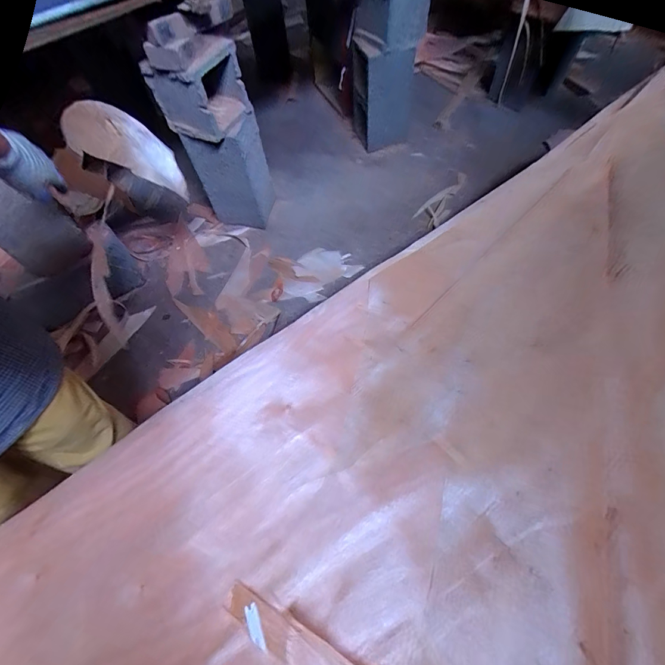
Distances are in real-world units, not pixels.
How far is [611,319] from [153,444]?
0.77 m

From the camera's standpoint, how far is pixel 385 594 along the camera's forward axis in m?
0.41

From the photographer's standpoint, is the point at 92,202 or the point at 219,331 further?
the point at 92,202

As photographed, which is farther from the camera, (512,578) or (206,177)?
(206,177)

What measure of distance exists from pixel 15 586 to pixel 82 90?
1845mm

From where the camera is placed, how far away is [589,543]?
1.388ft

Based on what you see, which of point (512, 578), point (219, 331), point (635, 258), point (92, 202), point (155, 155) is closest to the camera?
point (512, 578)

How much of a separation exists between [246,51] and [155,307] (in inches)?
74.91

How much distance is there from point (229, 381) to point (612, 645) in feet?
1.88

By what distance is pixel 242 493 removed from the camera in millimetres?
481

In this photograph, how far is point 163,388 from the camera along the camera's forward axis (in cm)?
106.6

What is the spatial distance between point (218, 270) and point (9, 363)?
910 millimetres

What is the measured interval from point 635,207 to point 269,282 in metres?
1.04

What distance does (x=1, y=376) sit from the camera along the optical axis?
18.20 inches

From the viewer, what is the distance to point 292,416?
1.744 feet

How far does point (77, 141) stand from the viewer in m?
0.86

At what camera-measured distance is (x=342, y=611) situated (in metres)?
0.41

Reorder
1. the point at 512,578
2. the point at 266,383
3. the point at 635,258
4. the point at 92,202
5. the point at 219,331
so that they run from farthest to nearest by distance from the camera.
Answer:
the point at 92,202 → the point at 219,331 → the point at 635,258 → the point at 266,383 → the point at 512,578

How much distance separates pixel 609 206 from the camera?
734mm

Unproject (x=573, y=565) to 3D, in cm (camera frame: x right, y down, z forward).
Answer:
(28.6, 27.7, 41.3)

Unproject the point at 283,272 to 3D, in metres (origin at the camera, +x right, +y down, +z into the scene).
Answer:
(-0.186, -0.228, 1.311)

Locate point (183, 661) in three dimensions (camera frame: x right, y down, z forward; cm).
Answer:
(-16.7, 36.8, 38.8)

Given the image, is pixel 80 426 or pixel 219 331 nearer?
pixel 80 426
